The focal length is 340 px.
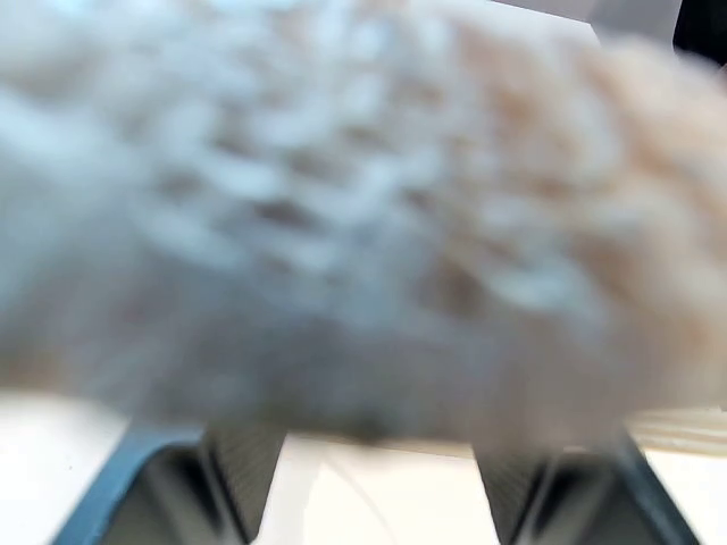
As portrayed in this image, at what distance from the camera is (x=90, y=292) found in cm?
8.3

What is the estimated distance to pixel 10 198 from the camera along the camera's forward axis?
0.10 m

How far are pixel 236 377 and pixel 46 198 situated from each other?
0.06 metres

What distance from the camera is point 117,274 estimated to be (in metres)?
0.08

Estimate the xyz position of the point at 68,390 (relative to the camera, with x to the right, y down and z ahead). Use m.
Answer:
(-0.089, 0.030, 0.102)

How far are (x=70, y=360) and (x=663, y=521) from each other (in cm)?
15.3

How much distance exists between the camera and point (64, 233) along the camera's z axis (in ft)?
0.26

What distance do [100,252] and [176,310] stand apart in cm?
2.4

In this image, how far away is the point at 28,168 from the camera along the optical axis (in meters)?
0.09

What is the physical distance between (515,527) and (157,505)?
2.72 inches

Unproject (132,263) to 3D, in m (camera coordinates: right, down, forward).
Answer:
(-0.052, -0.006, 0.076)

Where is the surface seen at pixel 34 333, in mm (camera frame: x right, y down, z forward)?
(-99, 13, 102)

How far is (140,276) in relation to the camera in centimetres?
7.7

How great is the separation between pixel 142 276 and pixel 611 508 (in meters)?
0.10

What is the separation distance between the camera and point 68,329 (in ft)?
0.37

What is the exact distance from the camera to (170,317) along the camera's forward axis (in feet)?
0.30

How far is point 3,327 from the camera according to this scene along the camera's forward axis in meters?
0.08

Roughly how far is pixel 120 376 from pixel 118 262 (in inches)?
2.00

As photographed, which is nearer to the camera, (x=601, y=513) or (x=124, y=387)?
(x=601, y=513)
